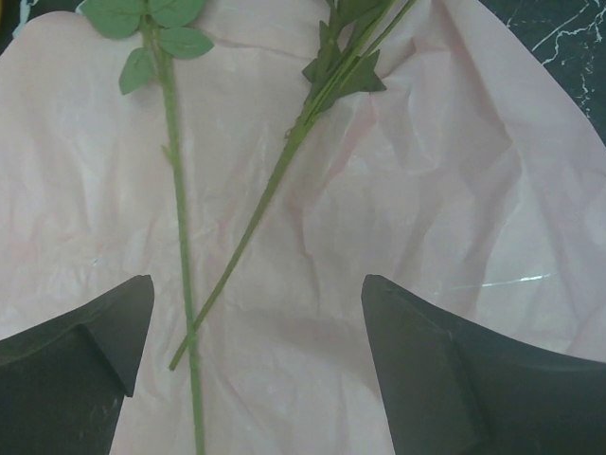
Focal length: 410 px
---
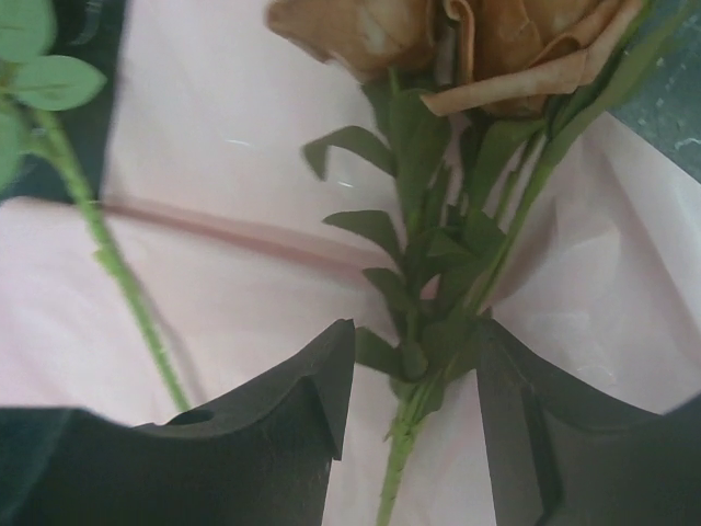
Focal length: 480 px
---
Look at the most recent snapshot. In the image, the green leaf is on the left.
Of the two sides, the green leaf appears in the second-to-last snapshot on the left.
